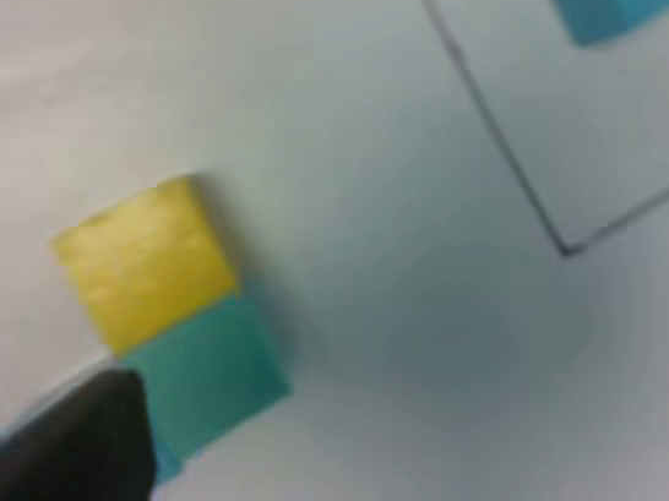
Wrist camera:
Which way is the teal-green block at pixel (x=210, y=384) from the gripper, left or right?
left
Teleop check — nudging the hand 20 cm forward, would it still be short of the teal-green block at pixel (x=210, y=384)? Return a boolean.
false
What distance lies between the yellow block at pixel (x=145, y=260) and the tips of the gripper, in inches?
5.4 in
